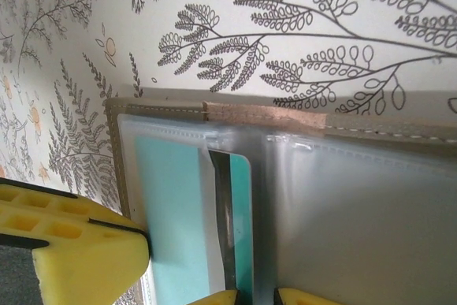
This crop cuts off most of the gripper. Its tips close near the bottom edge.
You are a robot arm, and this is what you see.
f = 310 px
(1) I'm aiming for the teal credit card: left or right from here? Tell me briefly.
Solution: Left, judging by the image.
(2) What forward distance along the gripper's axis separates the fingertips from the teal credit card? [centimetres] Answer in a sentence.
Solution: That'd be 2.9 centimeters.
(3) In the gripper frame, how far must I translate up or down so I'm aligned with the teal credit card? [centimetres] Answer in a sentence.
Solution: Shift 3.2 centimeters up to line up.
